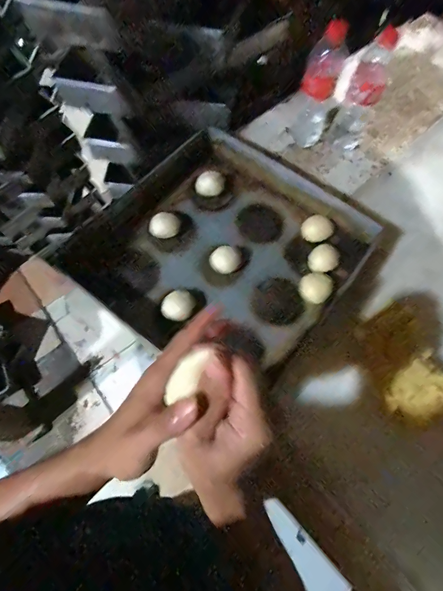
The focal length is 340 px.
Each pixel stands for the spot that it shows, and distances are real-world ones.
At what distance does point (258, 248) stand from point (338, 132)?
0.36 metres

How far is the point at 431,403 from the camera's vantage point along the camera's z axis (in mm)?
500

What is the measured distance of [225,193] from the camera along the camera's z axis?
686 millimetres

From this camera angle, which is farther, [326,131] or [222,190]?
[326,131]

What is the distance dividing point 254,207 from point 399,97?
0.50 meters

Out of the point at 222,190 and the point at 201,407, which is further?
the point at 222,190

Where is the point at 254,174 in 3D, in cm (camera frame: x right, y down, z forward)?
(6.7, -24.7, 69.0)

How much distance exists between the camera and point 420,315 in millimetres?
539

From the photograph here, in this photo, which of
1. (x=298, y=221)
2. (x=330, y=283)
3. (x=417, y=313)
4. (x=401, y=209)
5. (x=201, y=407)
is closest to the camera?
(x=201, y=407)

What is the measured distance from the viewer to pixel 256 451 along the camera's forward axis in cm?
23.1

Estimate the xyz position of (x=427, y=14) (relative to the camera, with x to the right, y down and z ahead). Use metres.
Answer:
(0.628, -0.856, 1.029)

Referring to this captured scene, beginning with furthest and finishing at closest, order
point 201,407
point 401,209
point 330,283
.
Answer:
1. point 401,209
2. point 330,283
3. point 201,407

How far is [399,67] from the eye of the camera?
865 mm

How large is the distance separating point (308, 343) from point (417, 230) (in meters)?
0.38

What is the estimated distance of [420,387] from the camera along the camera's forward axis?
0.50 metres

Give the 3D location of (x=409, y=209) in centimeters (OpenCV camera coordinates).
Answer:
(41.2, -18.9, 74.0)

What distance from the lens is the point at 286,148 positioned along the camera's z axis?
0.76 meters

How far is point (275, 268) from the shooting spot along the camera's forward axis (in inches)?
23.68

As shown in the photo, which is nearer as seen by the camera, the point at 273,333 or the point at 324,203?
the point at 273,333

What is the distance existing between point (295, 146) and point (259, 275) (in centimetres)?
35.4

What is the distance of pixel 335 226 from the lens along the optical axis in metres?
0.65

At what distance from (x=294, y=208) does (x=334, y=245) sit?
111mm

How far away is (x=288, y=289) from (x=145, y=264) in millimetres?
265
